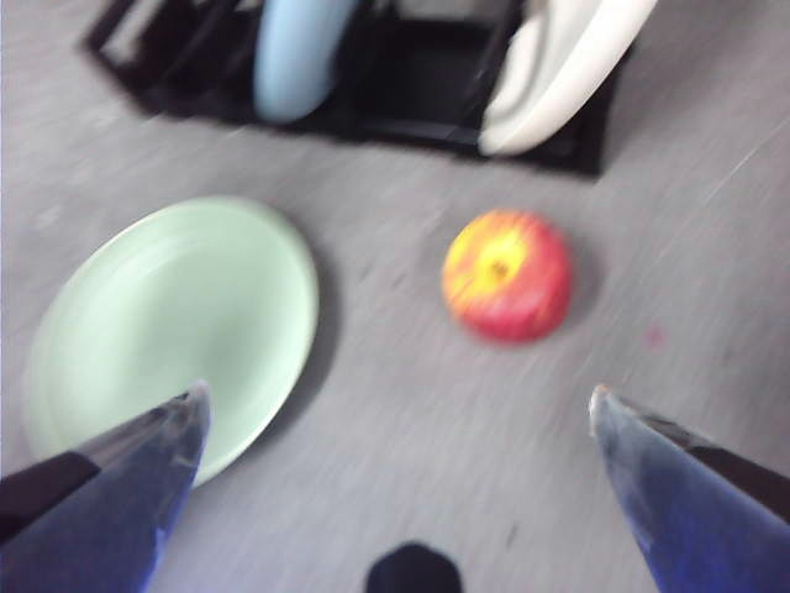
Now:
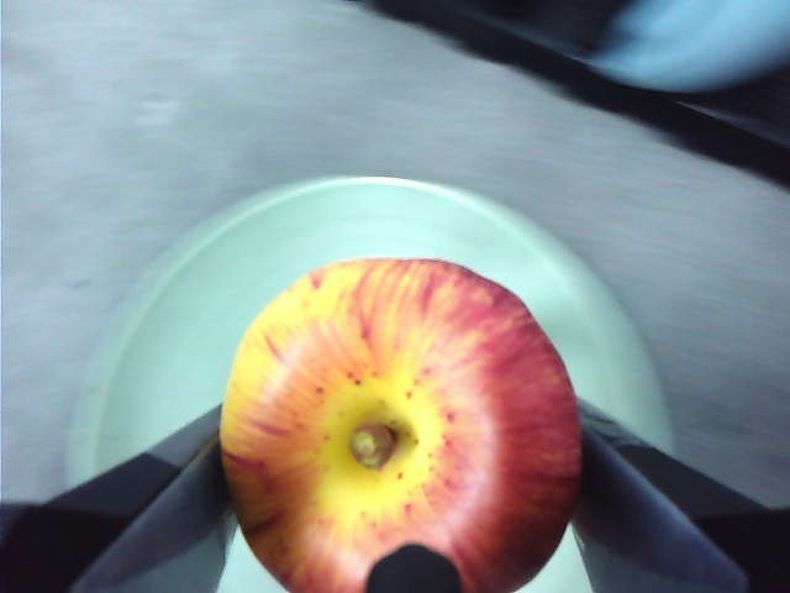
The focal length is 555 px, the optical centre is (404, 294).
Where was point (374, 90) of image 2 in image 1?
[173, 165]
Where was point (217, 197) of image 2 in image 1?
[93, 251]
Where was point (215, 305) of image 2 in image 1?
[103, 307]
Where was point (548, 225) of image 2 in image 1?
[277, 206]
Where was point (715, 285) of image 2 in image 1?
[361, 208]
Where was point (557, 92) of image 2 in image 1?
[272, 136]
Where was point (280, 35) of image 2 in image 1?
[112, 150]
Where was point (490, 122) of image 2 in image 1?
[239, 162]
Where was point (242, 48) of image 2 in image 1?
[91, 165]
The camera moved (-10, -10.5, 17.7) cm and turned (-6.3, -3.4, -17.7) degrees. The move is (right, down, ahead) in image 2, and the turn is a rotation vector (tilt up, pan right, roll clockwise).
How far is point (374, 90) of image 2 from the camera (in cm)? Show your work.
Match in image 1: (173, 165)
Lens distortion: small
Without the rotation = (173, 165) rotated by (6.3, 3.4, 17.7) degrees = (262, 42)
Disparity in x = 262 - 374 = -112 px
Pixels from centre = 262 - 404 = -142 px
Depth = (focal length × move right - pixels from centre × move ahead) / disparity = (555 × (-10) - (-142) × 17.7) / (-112) = (-5550 - (-2513.4)) / (-112) = -3036.6 / (-112) = 27.1 cm
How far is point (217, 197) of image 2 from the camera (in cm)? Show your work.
Match in image 1: (93, 251)
Lens distortion: small
Without the rotation = (93, 251) rotated by (6.3, 3.4, 17.7) degrees = (164, 104)
Disparity in y = 104 - 197 = -93 px
Pixels from centre = 104 - 294 = -190 px
Depth = (focal length × move down - pixels from centre × move ahead) / disparity = (555 × (-10.5) - (-190) × 17.7) / (-93) = (-5827.5 - (-3363)) / (-93) = -2464.5 / (-93) = 26.5 cm
